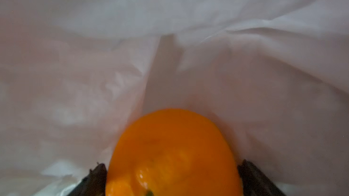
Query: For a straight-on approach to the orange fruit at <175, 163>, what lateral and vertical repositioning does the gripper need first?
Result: Right by 1 mm / up by 18 mm.
